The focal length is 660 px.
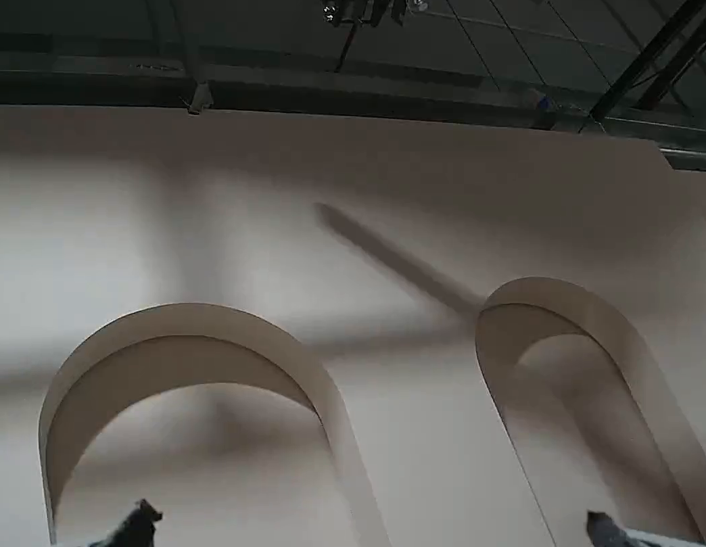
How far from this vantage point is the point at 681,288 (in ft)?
8.80

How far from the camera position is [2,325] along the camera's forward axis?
1.65 metres

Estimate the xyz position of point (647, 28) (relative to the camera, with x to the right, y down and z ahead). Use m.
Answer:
(2.270, -1.946, 5.018)

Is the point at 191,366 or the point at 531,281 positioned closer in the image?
the point at 191,366

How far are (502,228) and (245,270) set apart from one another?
3.441 ft

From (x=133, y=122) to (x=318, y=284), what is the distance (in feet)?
2.72

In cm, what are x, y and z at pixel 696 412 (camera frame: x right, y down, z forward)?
(126.2, 49.2, 227.2)

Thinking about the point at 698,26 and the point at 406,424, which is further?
the point at 698,26

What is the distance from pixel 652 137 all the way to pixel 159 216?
107.78 inches

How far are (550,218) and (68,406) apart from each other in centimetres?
190.6

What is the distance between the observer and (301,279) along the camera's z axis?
2.05 m

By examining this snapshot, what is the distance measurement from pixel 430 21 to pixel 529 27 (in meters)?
0.84

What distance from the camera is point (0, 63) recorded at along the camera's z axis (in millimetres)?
2110

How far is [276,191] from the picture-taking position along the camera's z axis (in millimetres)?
2238

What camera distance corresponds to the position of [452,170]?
2.62 meters

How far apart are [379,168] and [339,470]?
45.01 inches

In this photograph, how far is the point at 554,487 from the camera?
2.12 metres

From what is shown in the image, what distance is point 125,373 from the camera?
1.88 meters

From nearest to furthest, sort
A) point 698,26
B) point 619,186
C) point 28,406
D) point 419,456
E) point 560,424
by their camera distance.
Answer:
1. point 28,406
2. point 419,456
3. point 560,424
4. point 619,186
5. point 698,26

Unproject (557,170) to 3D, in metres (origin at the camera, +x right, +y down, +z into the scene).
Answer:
(0.891, -0.466, 2.880)

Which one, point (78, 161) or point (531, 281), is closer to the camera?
point (78, 161)

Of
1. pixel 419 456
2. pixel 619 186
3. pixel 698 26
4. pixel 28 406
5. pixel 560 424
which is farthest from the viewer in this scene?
pixel 698 26

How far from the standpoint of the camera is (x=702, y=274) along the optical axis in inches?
109.97
